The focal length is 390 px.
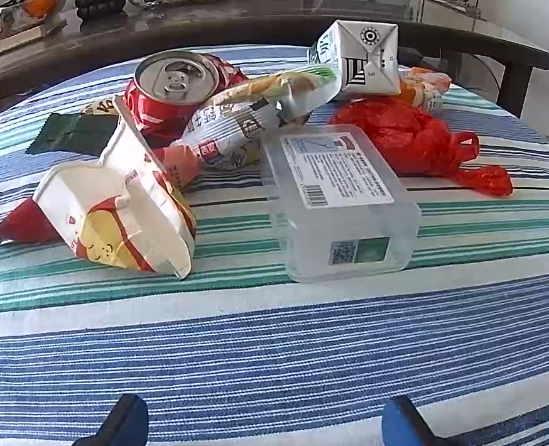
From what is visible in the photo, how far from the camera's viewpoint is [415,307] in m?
0.157

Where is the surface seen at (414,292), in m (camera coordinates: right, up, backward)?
(0.063, -0.029, -0.164)

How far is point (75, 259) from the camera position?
0.576ft

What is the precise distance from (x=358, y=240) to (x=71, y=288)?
132 mm

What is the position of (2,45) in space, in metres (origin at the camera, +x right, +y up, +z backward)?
(-0.498, 0.367, -0.543)

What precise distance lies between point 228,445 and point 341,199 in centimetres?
10.6

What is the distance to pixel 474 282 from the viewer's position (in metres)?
0.169

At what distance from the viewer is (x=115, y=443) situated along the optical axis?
0.257ft

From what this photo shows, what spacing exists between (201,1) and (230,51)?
0.891 ft

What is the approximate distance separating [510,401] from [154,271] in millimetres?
160

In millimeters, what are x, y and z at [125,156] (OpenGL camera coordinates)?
(-72, 35, -178)

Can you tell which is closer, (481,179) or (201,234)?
(201,234)

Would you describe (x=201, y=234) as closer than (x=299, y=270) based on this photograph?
No

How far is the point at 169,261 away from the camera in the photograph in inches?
6.38

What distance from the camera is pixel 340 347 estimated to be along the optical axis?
0.466 ft

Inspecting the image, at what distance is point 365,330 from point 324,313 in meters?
0.018

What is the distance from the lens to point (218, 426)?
0.116 meters

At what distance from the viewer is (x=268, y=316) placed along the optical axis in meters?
0.152

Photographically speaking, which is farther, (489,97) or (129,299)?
(489,97)

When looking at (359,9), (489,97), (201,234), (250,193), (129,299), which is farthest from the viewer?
(489,97)

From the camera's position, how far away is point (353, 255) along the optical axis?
0.159 metres

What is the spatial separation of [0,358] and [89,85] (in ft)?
1.154

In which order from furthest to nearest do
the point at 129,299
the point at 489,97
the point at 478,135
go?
the point at 489,97, the point at 478,135, the point at 129,299
